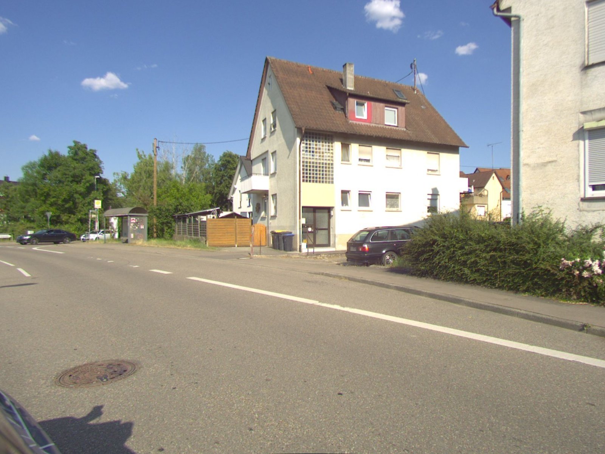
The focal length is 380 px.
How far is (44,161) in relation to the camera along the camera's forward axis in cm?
4816

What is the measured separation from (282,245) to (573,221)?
1205 centimetres

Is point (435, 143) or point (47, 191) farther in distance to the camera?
point (47, 191)

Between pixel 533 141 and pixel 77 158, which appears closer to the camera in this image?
pixel 533 141

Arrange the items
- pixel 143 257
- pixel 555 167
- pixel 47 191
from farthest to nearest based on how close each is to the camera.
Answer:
pixel 47 191
pixel 143 257
pixel 555 167

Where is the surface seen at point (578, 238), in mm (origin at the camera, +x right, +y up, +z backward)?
(5448, -232, -7264)

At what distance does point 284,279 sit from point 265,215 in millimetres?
16687

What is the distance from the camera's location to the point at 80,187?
48679 millimetres

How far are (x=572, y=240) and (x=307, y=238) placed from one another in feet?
39.4

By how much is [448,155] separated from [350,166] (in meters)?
7.76

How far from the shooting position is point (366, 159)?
22.8m

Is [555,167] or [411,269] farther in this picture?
[411,269]

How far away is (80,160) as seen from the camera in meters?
50.8

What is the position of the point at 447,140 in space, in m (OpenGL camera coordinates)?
(9.59, 5.53, -24.57)

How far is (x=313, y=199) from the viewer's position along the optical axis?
69.5 ft

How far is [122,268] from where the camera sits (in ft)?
43.1

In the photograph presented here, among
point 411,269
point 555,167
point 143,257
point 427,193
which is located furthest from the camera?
point 427,193

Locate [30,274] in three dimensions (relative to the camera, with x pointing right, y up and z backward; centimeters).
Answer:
(-859, -144, -1223)

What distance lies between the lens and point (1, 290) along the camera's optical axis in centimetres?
887

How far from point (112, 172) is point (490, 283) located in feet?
206

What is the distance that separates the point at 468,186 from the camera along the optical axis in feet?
85.9

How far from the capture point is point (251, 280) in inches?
382

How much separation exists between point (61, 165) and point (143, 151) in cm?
1506
